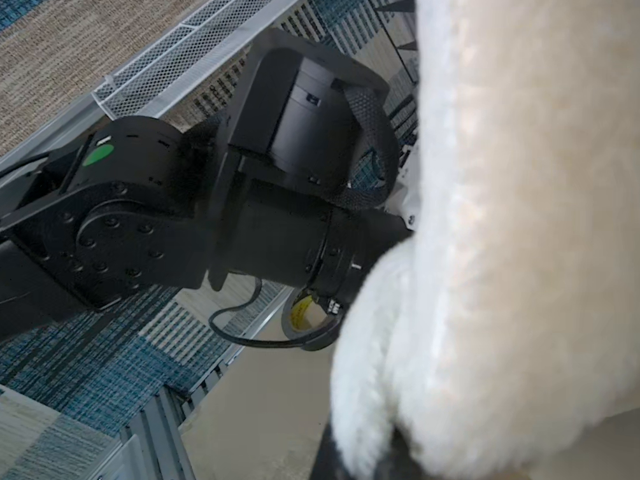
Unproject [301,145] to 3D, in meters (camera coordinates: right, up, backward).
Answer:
(-0.008, 0.044, -0.208)

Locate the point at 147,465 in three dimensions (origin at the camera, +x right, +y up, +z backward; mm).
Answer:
(-247, -302, -705)

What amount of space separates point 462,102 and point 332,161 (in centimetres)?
15.8

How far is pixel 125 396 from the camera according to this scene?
76.7 centimetres

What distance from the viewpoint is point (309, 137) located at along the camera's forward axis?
0.675 ft

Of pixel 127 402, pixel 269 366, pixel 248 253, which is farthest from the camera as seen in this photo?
pixel 127 402

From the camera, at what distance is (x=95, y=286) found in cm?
21.5

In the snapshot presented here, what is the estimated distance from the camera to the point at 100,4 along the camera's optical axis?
1.765 ft

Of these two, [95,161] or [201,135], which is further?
[201,135]

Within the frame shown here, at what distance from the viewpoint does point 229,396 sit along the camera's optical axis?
2.279ft

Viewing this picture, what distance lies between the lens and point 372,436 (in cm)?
7.7

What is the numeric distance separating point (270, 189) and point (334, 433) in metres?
0.162

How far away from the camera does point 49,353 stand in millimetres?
681

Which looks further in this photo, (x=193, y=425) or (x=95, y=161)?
(x=193, y=425)

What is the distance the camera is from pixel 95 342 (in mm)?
707

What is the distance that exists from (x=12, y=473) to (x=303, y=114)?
77.0cm

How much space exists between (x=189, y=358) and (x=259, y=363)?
0.168 meters
